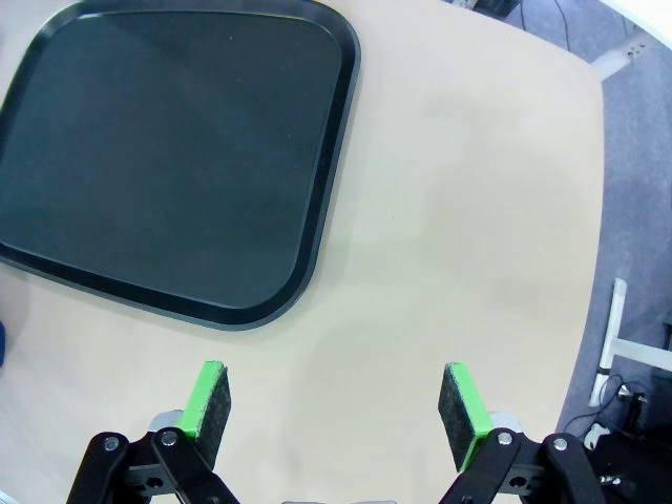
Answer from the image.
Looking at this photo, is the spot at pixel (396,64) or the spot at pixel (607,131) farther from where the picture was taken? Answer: the spot at pixel (607,131)
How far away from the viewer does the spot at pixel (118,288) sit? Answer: approximately 10.2 in
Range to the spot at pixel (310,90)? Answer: approximately 10.8 in
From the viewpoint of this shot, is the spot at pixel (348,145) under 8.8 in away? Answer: no
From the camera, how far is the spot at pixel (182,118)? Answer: approximately 10.6 in
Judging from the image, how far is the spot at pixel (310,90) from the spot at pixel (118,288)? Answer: approximately 8.4 in
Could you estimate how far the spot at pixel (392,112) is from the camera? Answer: approximately 11.1 in
